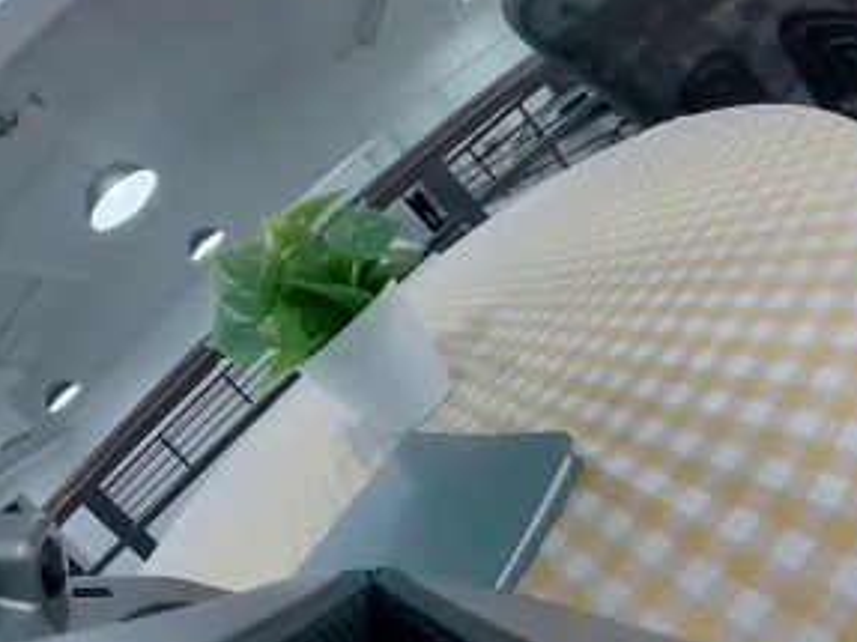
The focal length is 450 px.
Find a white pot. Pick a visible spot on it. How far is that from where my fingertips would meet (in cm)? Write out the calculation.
Where the fingertips would meet: at (347, 561), depth ~ 10.7 cm
White pot: at (380, 368), depth ~ 31.6 cm
Forward = object depth - fingertip depth = 31.6 - 10.7 = 20.9 cm
Right of the fingertips ~ 1.1 cm
Down from the fingertips ~ -4.0 cm
Total distance = sqrt(forward**2 + right**2 + down**2) = sqrt(20.9**2 + 1.1**2 + (-4.0)**2) = 21.3 cm
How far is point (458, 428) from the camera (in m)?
0.288
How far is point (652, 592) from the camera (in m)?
0.114
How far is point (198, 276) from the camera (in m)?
4.986
